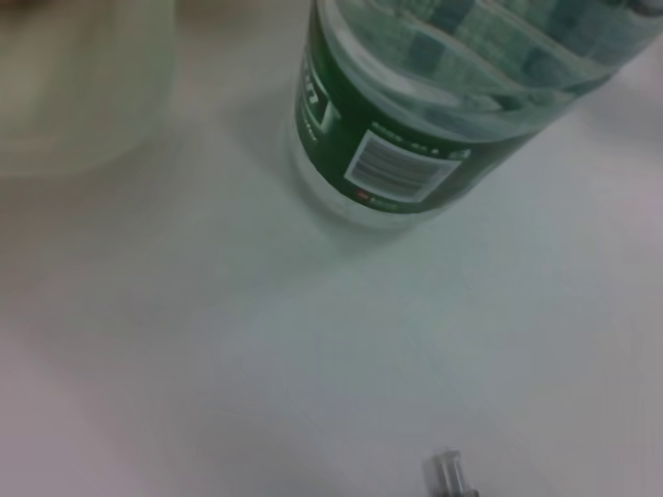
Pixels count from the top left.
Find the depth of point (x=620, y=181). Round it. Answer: It's roughly 22cm from the lens.
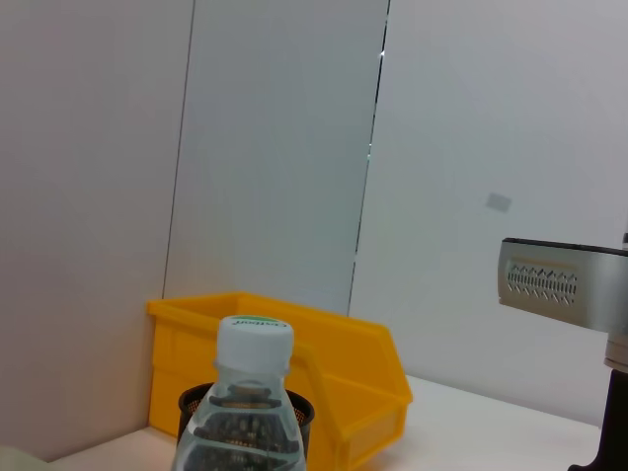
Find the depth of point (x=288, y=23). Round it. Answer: It's roughly 69cm from the lens.
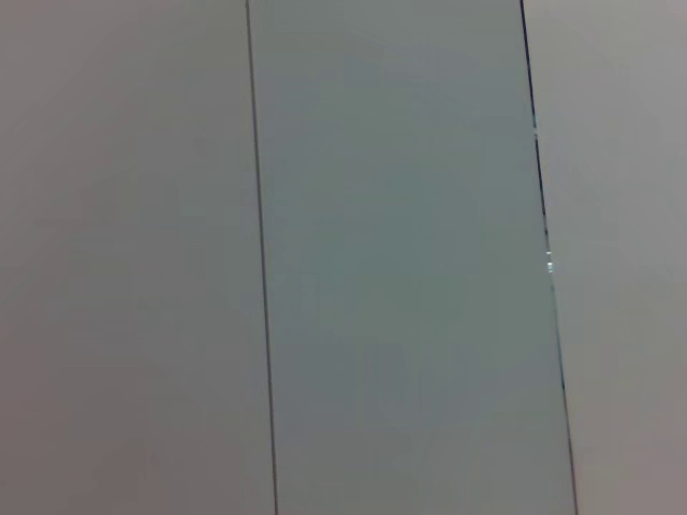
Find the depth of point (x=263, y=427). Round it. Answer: It's roughly 38cm from the lens.
